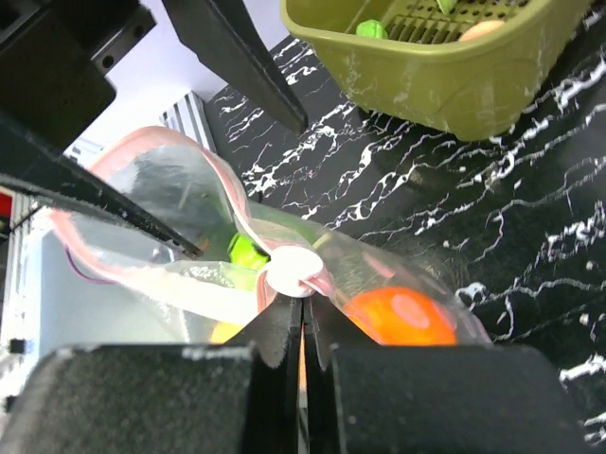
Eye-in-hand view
<question>Taking depth into account, what's the distance between pixel column 568, row 93 and pixel column 288, row 434?
A. 47 cm B. 21 cm C. 70 cm D. 32 cm</question>
<answer>A</answer>
<question>Give me the depth of pixel column 45, row 185.
A. 41 cm B. 11 cm C. 22 cm D. 6 cm</question>
<answer>B</answer>
<question>distance from pixel column 588, row 351 to pixel column 410, row 23?
A. 21 cm B. 44 cm</question>
<answer>B</answer>
<question>Estimate how far from the lens pixel column 568, row 93 is.
A. 12 cm B. 39 cm C. 21 cm D. 72 cm</question>
<answer>B</answer>
<question>Of pixel column 588, row 351 and pixel column 410, row 23, which one is farther from the camera?
A. pixel column 588, row 351 B. pixel column 410, row 23</question>
<answer>B</answer>
<question>How much further from the camera does pixel column 337, row 66 appear to be than pixel column 288, row 434?
A. 34 cm B. 14 cm C. 53 cm D. 22 cm</question>
<answer>A</answer>
<question>What depth does the camera see pixel column 344, row 139 at?
A. 86 cm B. 51 cm C. 240 cm D. 143 cm</question>
<answer>B</answer>
